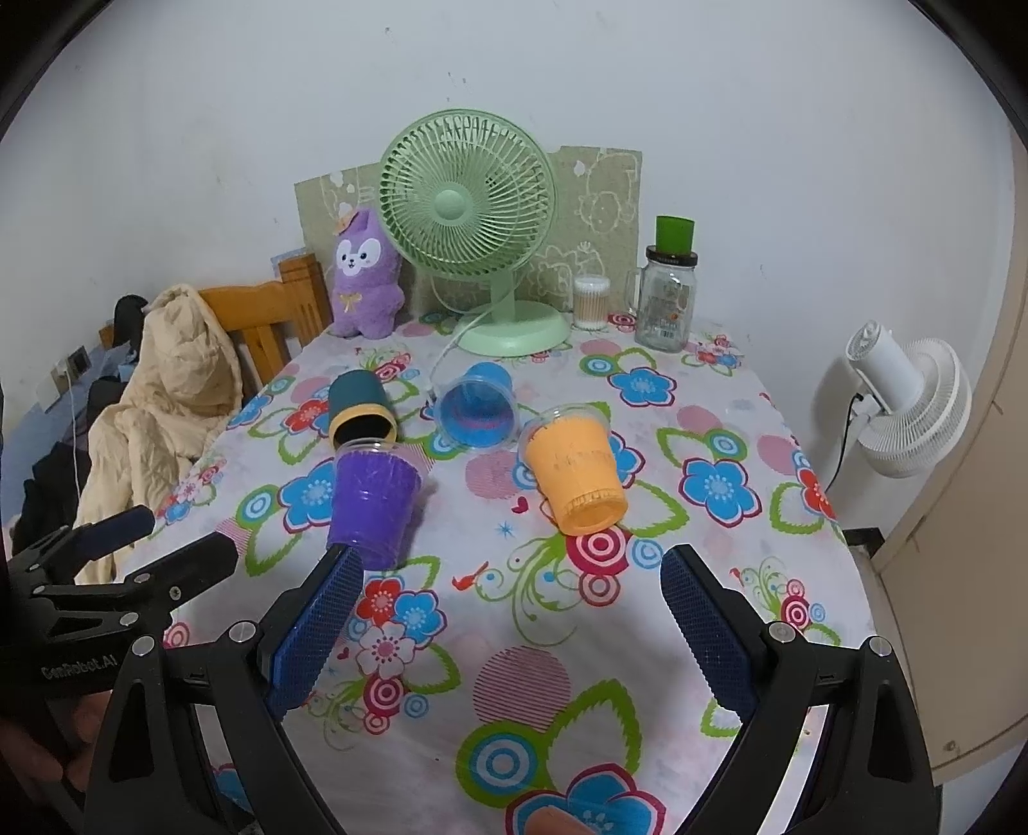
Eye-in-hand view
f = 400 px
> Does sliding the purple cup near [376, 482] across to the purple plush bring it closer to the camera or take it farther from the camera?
Farther
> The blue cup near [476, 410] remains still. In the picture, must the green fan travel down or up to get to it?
Down
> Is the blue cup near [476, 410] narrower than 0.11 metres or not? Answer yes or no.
Yes
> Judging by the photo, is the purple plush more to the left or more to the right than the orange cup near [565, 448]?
Left
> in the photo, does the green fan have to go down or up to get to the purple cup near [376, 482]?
Down
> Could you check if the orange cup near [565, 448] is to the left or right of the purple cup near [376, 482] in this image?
Right
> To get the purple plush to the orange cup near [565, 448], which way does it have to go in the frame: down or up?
Down
